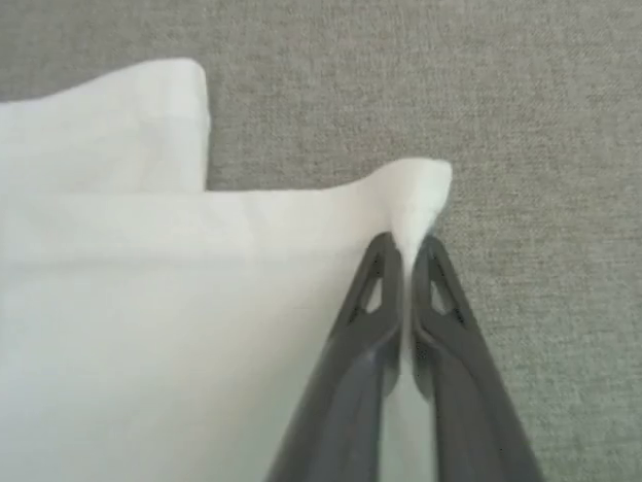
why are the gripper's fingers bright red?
they aren't red, the gripper's fingers are dark grey or black.
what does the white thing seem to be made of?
it looks like it's made of soft fabric.
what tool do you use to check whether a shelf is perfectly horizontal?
a spirit level
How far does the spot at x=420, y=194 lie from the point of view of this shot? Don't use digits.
One hundred ten millimetres
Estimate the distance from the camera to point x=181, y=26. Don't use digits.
One hundred thirty-five millimetres
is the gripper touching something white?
yes, its fingers are pinching a white piece of cloth.
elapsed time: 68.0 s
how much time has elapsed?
68.0 s
